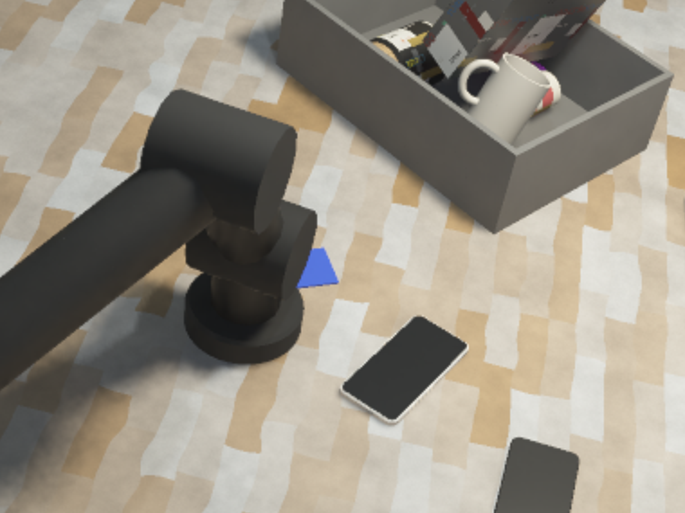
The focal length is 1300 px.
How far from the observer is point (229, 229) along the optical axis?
3.783ft

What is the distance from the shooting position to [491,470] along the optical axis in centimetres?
127.0

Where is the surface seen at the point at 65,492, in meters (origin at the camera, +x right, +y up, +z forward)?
(-0.253, -0.216, 1.188)

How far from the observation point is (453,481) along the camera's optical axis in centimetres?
125.4

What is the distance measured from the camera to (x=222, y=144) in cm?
104.9

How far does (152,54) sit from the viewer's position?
170.5cm

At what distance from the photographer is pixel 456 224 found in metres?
1.539

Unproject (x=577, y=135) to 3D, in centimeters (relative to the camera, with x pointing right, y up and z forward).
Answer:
(27.8, 14.3, 153.2)

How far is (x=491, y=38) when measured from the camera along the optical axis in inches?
60.29

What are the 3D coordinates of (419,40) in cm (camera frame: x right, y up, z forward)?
(9.8, 27.5, 166.1)

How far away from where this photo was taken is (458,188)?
1.548 meters

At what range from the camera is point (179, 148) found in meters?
1.054
